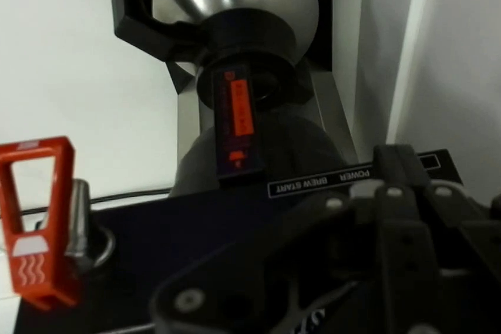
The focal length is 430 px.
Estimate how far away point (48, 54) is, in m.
0.538
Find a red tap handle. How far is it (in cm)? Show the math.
Pixel: (47, 231)
Endpoints: (30, 141), (52, 309)
Size in the image = sqrt((52 - 30)^2 + (309 - 141)^2) = 169 px
Physical size ≈ 6.6 cm
Depth = focal length * physical size / size in the image = 430 * 6.6 / 169 = 16.8 cm
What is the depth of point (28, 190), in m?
0.753
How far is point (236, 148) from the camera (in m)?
0.227
